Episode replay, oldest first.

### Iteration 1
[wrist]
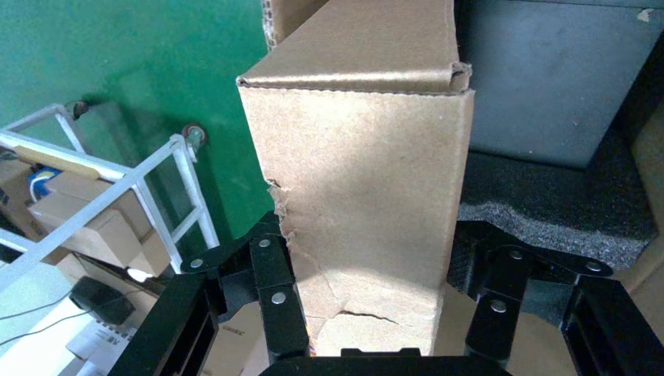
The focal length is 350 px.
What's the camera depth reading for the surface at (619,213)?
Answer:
33.9cm
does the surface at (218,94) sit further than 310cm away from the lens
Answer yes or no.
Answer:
no
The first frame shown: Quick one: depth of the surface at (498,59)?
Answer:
37.6cm

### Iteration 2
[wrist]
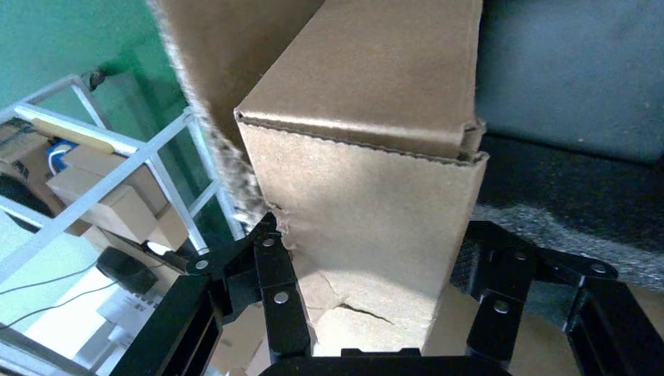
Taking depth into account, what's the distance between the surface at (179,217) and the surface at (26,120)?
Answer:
69.8cm
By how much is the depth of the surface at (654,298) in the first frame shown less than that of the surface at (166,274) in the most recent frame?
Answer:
129.0cm
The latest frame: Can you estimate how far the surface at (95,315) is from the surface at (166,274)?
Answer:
87.8cm
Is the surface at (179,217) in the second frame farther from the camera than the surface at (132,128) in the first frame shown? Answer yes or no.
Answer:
no
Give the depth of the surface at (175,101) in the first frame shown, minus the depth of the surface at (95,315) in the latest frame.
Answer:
-62.6cm
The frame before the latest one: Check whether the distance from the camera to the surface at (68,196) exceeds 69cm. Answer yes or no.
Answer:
yes
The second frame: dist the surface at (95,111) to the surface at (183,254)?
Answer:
79.3cm
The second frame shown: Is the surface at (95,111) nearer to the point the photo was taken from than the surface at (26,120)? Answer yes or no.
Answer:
no
